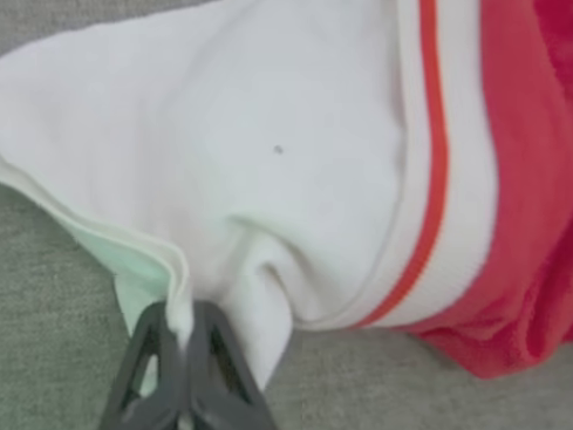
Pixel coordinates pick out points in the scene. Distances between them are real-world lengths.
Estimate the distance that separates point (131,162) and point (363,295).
4.8 centimeters

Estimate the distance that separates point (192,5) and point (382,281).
9.2 centimeters

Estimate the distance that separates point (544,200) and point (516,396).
5.5 centimeters

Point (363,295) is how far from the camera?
10.0 centimeters

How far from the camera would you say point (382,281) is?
10.0 centimeters

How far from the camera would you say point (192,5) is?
15.0 centimeters

